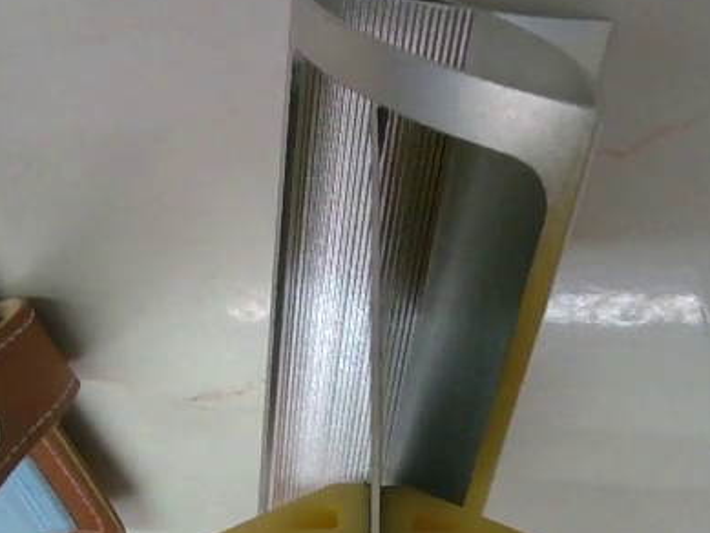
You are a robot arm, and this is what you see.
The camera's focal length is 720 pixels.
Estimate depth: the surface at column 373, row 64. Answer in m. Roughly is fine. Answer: 0.08 metres
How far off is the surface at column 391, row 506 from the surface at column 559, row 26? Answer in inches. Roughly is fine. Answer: 3 inches
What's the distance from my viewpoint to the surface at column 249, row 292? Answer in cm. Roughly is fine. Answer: 14 centimetres
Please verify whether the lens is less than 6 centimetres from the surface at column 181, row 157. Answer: no
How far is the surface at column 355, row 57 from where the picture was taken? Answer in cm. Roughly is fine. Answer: 8 centimetres
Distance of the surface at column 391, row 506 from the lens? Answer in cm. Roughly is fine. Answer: 8 centimetres
